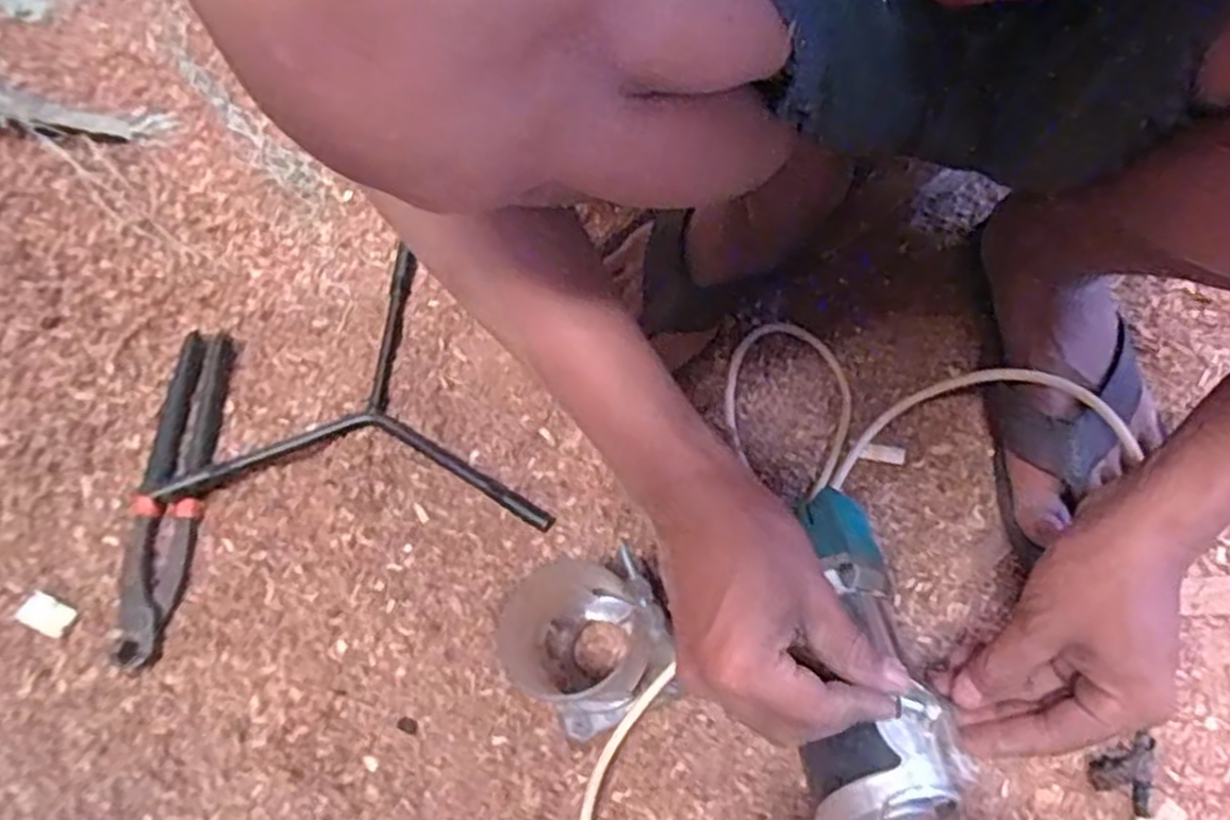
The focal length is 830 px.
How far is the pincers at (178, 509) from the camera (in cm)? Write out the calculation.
Edge pixels: (206, 333), (134, 670)
True size across the view: about 22.3 cm
Size in pixels = sqrt((206 - 134)^2 + (670 - 333)^2) = 345 px
Distance from the camera = focal length * true size / size in pixels = 830 * 22.3 / 345 = 53.6 cm
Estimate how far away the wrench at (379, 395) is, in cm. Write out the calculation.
Edge pixels: (150, 495), (523, 495)
True size across the view: about 25.4 cm
Size in pixels = 523 - 150 = 373 px
Distance from the camera = focal length * true size / size in pixels = 830 * 25.4 / 373 = 56.5 cm
